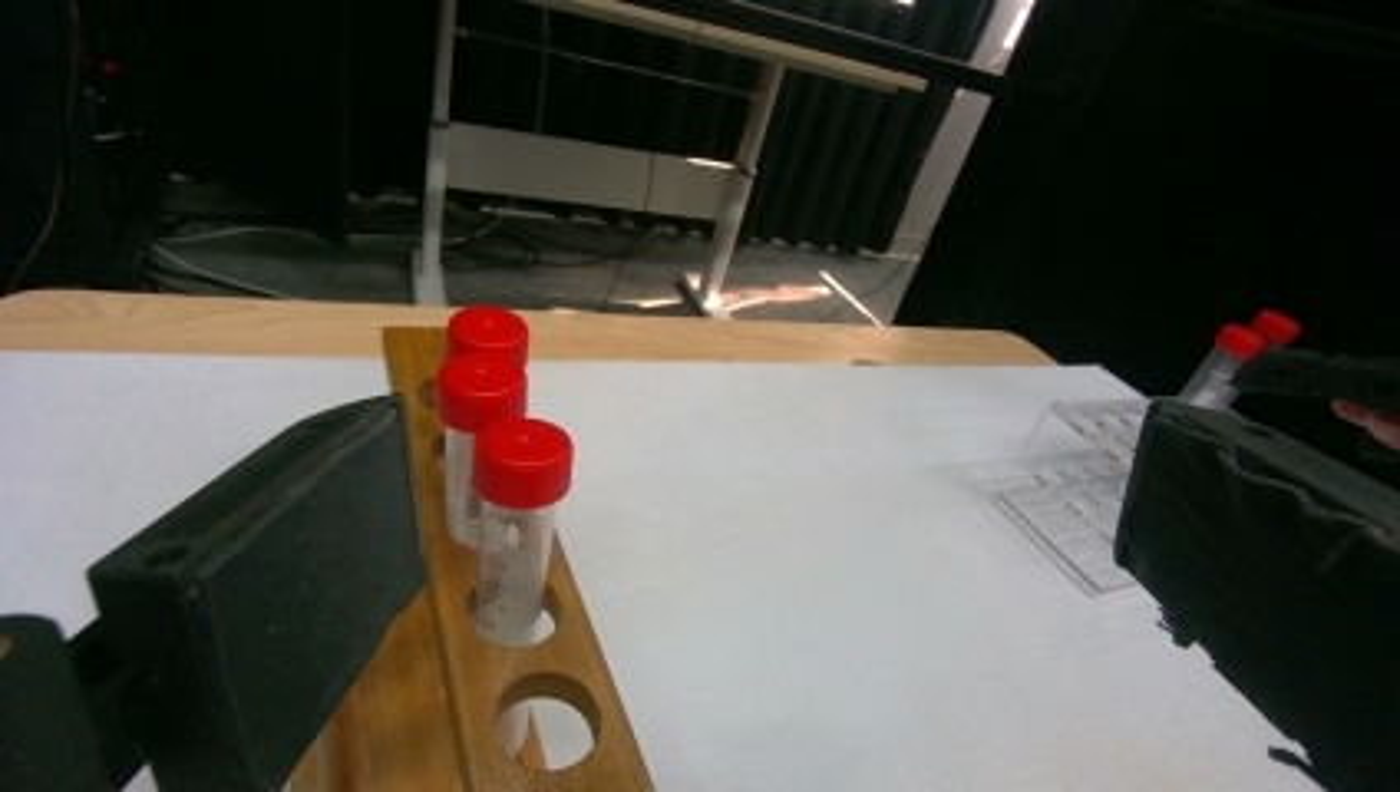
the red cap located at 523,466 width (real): 20 millimetres
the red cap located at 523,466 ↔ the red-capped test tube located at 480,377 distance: 33 millimetres
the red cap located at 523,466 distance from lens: 145 millimetres
